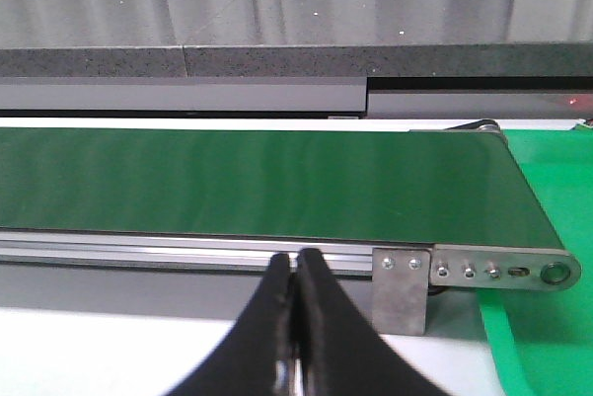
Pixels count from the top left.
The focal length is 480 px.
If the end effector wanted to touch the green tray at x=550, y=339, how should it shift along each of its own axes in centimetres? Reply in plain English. 15.7 cm right, 14.4 cm down and 15.0 cm forward in the gripper frame.
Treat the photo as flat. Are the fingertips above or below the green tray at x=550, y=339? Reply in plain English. In the photo, the fingertips are above the green tray at x=550, y=339.
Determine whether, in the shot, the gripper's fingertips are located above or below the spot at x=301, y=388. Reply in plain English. In the shot, the gripper's fingertips are above the spot at x=301, y=388.
